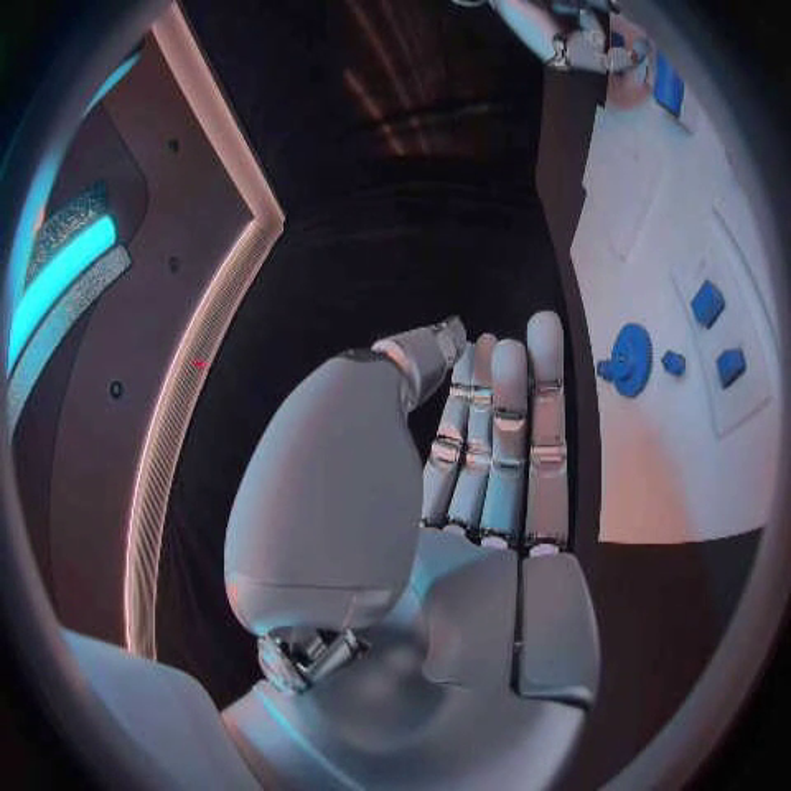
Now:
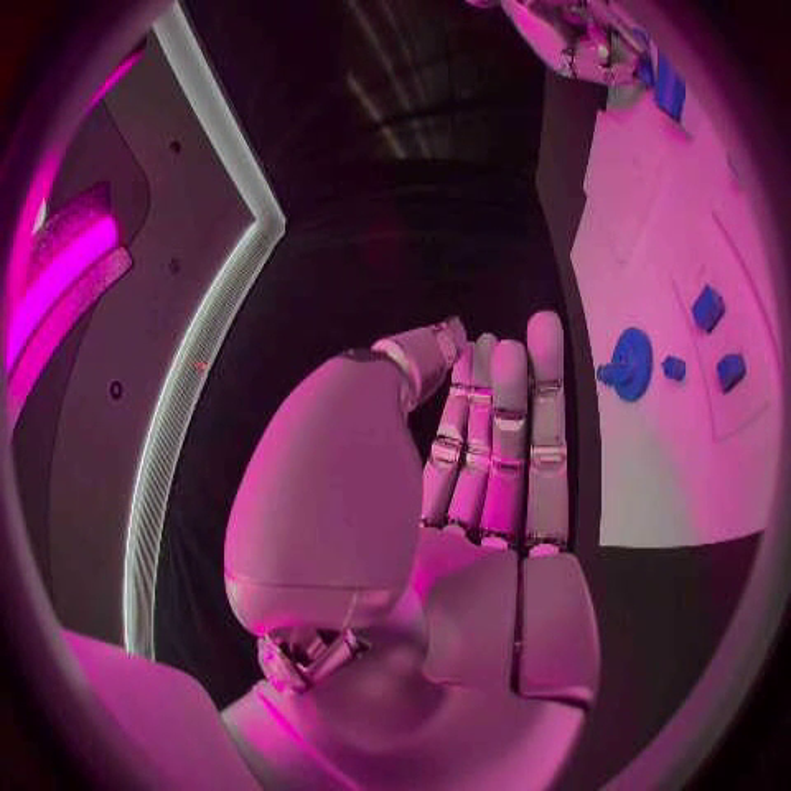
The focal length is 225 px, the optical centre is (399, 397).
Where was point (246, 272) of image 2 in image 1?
[245, 271]
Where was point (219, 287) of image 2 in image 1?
[219, 286]
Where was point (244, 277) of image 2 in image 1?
[244, 276]
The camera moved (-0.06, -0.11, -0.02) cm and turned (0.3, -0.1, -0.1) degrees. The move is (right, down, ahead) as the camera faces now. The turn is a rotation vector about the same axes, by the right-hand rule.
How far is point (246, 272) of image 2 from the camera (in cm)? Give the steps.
Match in image 1: (245, 271)
Lens distortion: too large to triangulate
Depth by eye ≈ 166.4 cm
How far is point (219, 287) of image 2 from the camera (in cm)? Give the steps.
Match in image 1: (219, 286)
Lens distortion: too large to triangulate
Depth by eye ≈ 149.3 cm
